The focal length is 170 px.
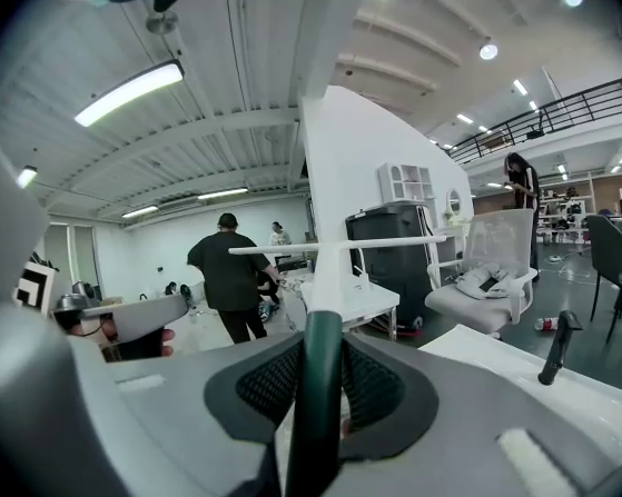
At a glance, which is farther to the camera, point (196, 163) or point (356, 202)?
point (196, 163)

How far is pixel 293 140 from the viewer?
2.258 metres

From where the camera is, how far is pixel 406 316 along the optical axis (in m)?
1.098

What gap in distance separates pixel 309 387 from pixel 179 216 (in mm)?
5271

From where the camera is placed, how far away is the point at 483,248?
2.382ft

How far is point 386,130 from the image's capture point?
8.171 ft

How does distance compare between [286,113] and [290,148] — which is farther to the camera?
[290,148]

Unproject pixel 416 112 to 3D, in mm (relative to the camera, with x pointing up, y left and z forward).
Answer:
(5656, -4206, 4984)

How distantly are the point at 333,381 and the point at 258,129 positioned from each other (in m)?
2.884

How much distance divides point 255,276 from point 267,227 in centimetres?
305.7

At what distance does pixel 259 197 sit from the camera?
13.975 feet

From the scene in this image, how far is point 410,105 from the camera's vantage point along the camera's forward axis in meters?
4.717

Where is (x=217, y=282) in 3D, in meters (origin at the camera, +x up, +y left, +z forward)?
(-0.293, 0.807, 1.348)

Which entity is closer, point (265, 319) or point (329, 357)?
point (329, 357)

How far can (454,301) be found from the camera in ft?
2.146

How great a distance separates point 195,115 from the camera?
1.525 metres

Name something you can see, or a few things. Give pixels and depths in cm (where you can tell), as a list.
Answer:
- handle (321, 390): 7.2 cm
- blade (344, 245)

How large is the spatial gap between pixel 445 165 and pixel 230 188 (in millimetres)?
4765
